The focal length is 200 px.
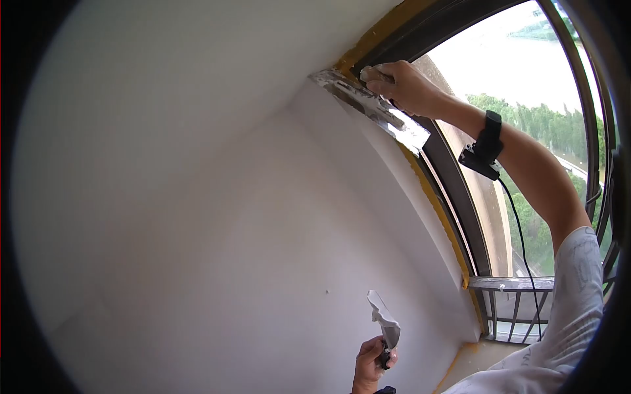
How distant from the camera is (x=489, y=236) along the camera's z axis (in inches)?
41.62

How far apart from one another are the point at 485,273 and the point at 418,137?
631 mm

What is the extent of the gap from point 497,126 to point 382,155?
0.869ft

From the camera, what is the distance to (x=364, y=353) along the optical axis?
0.318 metres

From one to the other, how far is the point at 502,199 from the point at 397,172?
1.511 m

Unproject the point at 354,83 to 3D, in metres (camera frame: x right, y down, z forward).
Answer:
(0.076, -0.231, 0.367)

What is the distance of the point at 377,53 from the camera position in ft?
0.969

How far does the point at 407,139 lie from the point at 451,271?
1.586 ft

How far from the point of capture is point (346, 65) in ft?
1.148

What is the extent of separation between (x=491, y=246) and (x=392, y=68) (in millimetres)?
1596

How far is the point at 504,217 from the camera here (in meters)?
1.104

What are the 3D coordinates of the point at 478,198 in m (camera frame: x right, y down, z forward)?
(1.026, 0.020, 0.988)

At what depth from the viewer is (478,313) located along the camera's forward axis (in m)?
0.630

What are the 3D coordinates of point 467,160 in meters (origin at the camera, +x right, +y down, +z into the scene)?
(0.219, -0.052, 0.231)

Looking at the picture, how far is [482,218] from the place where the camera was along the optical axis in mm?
1010

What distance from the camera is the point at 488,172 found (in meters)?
0.215

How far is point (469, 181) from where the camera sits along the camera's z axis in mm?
942
